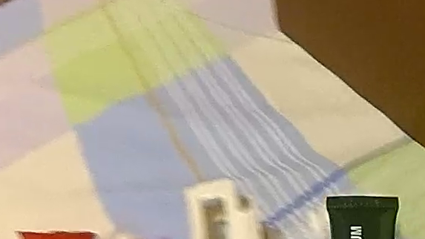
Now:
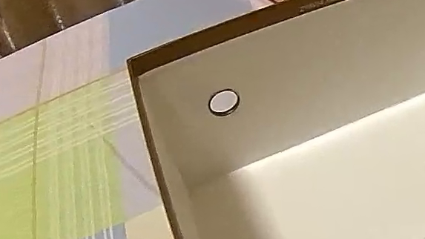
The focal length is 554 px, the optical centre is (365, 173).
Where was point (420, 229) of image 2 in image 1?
out of view
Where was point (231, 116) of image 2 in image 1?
out of view
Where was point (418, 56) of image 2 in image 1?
out of view
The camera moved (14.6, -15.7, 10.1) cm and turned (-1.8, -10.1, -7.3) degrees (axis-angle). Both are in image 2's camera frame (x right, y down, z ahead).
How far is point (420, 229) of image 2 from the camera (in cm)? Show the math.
In image 1: out of view, so can't triangulate
Depth by eye ≈ 33.7 cm
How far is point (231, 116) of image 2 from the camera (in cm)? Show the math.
In image 1: out of view, so can't triangulate
Depth by eye ≈ 34.0 cm
